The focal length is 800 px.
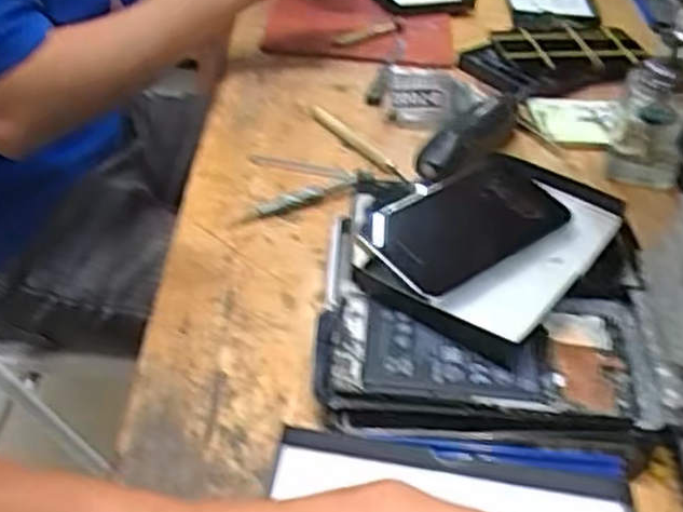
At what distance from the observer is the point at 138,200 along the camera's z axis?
0.795 metres

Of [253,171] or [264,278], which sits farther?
[253,171]

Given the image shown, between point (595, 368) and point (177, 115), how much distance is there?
2.137 feet

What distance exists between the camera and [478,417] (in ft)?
1.391

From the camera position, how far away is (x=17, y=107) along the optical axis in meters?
0.665

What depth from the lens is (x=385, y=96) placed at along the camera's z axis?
0.704 m

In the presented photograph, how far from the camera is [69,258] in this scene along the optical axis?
773 mm

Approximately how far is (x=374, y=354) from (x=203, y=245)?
17.1 centimetres

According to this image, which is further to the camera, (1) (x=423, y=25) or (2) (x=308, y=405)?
(1) (x=423, y=25)

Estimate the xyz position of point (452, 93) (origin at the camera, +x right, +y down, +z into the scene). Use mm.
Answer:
(98, -143, 702)

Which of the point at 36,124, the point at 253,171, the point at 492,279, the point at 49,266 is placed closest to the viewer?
the point at 492,279

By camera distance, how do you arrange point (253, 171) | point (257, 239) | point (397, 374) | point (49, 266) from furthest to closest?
point (49, 266), point (253, 171), point (257, 239), point (397, 374)

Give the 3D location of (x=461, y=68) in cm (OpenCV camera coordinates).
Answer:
(11.5, -18.0, 76.4)

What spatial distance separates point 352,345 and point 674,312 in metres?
0.179

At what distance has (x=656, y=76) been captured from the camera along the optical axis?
1.986ft

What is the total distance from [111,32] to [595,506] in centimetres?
53.0

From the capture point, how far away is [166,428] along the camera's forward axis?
1.391ft

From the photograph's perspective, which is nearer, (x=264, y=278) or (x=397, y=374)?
(x=397, y=374)

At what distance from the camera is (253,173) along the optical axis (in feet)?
2.012

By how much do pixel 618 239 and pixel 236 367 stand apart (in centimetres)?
25.7

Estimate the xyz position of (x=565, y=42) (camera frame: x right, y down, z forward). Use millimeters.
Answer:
(221, -210, 784)

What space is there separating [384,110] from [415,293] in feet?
0.947

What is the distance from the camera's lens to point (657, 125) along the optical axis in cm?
61.9
